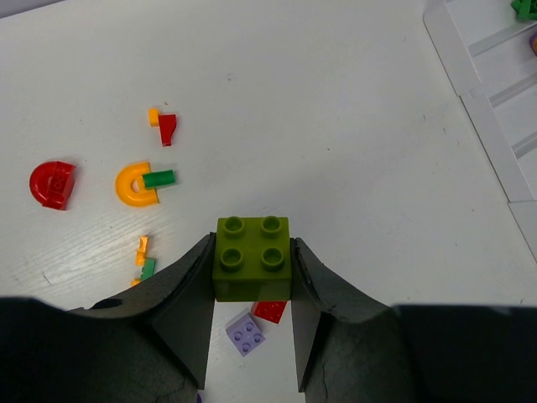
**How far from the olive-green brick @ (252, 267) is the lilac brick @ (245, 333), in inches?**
10.4

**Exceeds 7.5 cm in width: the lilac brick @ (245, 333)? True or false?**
False.

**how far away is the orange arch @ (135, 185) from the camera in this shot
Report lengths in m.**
0.359

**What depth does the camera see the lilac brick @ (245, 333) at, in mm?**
362

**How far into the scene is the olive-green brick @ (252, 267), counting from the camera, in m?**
0.128

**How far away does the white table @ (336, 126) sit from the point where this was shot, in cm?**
42.5

